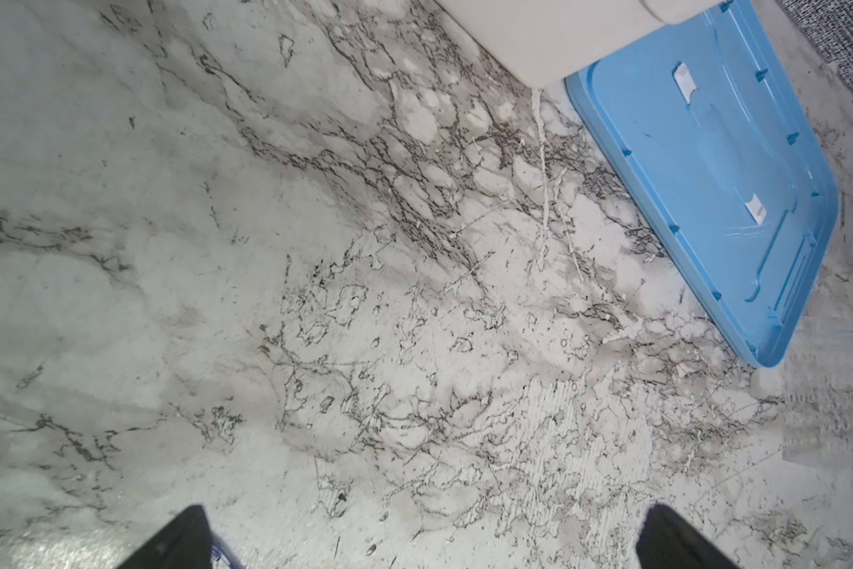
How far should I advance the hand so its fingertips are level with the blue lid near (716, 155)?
approximately 34.0 cm
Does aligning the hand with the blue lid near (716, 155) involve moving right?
yes
